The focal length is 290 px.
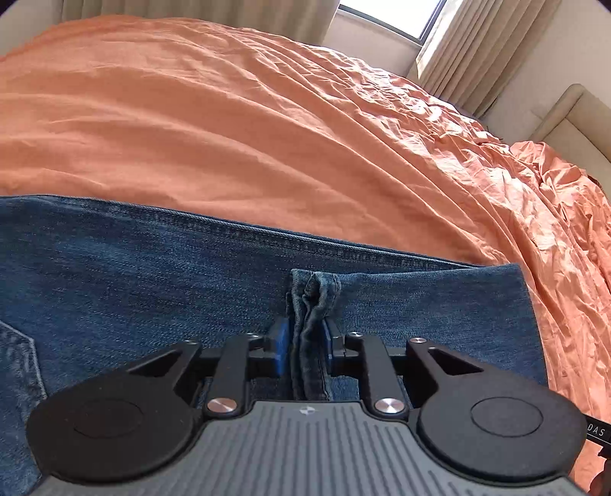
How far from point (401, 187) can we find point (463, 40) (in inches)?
57.72

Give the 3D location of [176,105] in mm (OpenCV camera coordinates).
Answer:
(-135, -156, 244)

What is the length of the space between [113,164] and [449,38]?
1.600 meters

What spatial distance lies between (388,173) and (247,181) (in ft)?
0.585

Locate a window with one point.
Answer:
[393, 15]

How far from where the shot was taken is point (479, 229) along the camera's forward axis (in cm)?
32.9

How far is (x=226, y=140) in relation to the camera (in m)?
0.235

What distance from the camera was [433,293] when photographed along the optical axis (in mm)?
208

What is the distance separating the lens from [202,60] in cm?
35.1

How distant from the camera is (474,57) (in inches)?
42.65

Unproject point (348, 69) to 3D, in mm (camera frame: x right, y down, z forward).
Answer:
(97, -438, 564)

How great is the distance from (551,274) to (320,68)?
1.901 feet

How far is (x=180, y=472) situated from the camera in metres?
0.038

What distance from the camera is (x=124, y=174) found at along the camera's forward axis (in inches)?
6.83

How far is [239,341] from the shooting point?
0.095 metres

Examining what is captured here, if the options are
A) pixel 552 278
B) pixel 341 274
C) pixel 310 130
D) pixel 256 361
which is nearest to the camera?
pixel 256 361

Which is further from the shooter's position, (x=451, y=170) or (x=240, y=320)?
(x=451, y=170)

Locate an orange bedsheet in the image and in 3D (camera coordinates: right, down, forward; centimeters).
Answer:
[228,114], at (-8.0, -14.6, 26.1)
